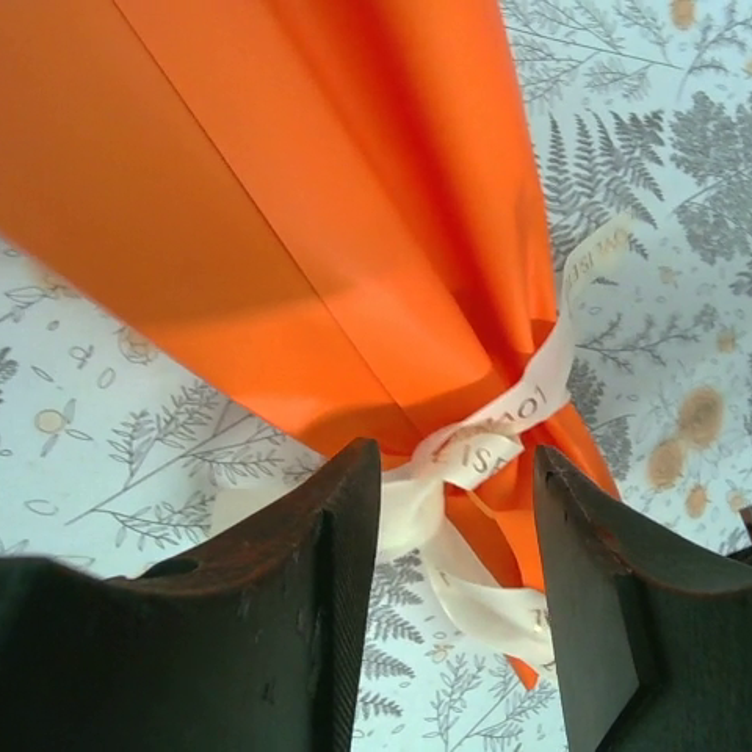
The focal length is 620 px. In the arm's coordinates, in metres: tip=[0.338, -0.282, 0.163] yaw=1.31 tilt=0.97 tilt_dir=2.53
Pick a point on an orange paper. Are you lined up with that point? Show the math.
Orange paper: pixel (270, 206)
Where the gripper would land if lowered straight down: (341, 427)
Gap right in the picture ~ -0.036 m
Gap up in the picture ~ 0.071 m
Picture right, in the arm's axes = (cos(yaw), sin(yaw)) = (cos(1.31), sin(1.31)) = (0.258, 0.966)
Picture up, in the arm's axes = (-sin(yaw), cos(yaw)) = (-0.966, 0.258)
Move = gap right * picture right + gap up * picture up = -0.036 * (0.258, 0.966) + 0.071 * (-0.966, 0.258) = (-0.078, -0.016) m
Goal = tip + move = (0.338, -0.282) + (-0.078, -0.016) = (0.260, -0.298) m
Length of the move = sqrt((-0.078)**2 + (-0.016)**2) = 0.080 m
Lined up (within 0.02 m)? 0.080 >= 0.02, so no
